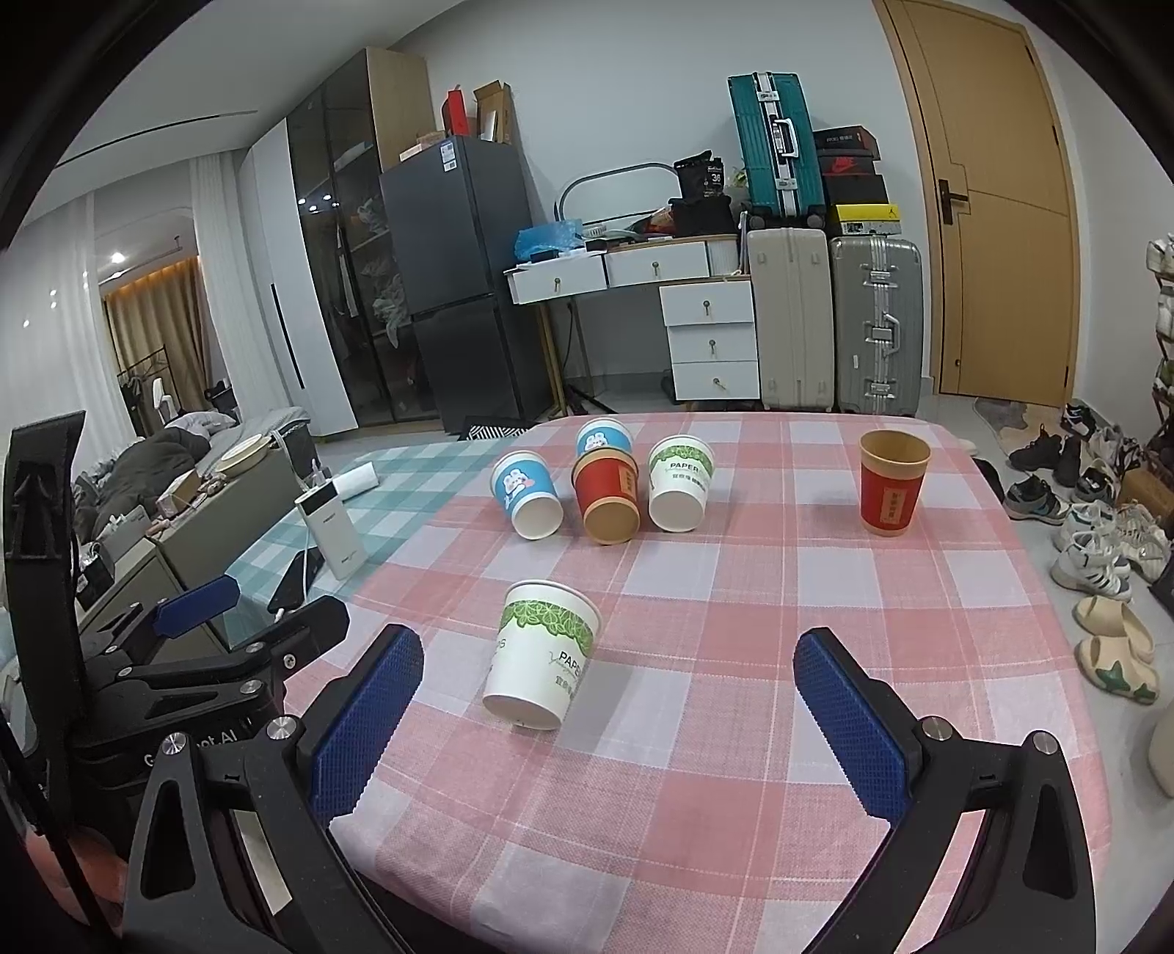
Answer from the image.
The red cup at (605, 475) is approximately 6.1 centimeters in width.
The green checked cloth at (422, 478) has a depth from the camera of 91.6 centimeters.
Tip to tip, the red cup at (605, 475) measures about 10.2 centimeters.
